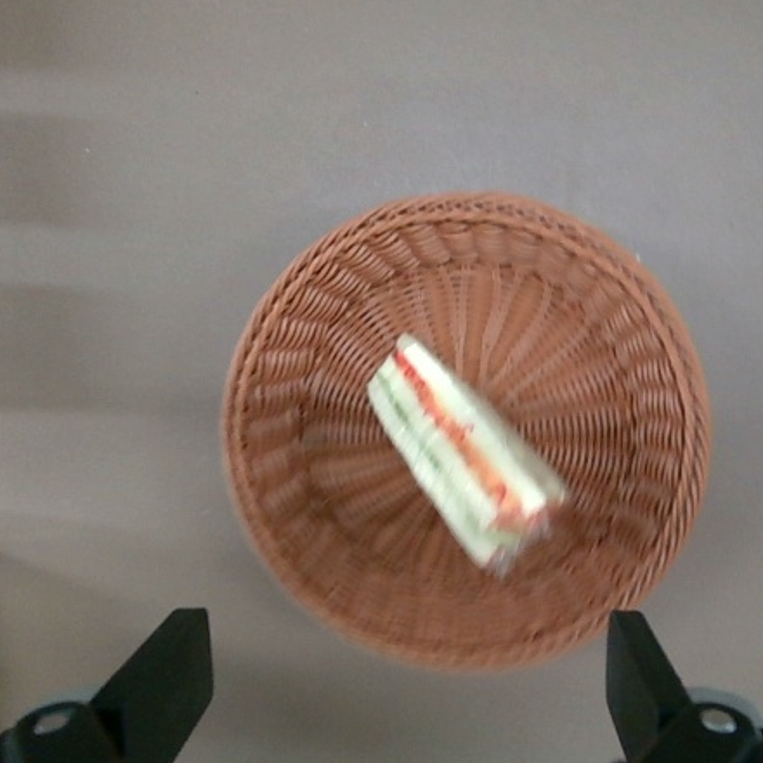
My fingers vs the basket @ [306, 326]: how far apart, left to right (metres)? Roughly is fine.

0.09 metres left

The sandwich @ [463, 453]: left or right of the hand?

right

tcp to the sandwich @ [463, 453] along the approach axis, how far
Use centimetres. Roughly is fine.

20 centimetres

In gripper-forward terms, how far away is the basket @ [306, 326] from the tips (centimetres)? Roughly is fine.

27 centimetres

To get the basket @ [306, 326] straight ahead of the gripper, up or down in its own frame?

up

